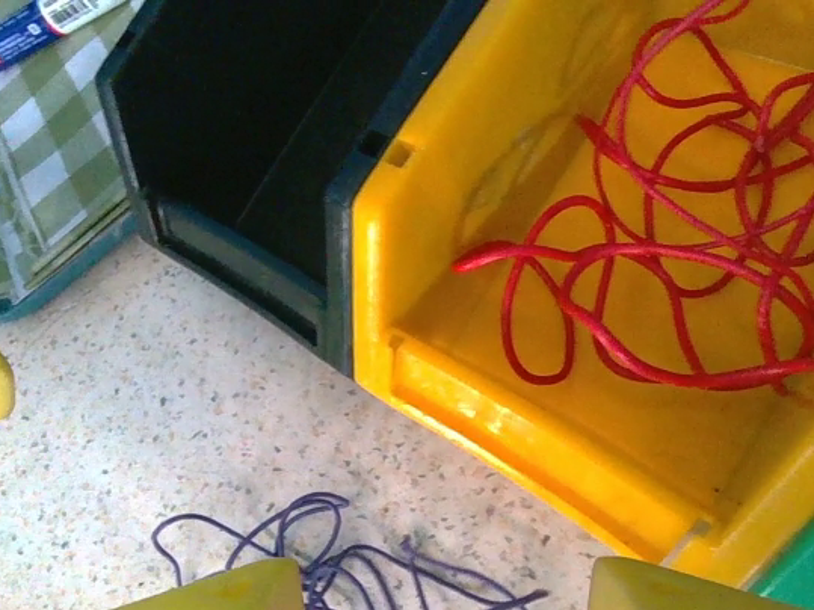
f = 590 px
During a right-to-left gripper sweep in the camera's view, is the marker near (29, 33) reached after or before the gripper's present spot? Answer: after
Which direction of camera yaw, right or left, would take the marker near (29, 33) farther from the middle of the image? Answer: right
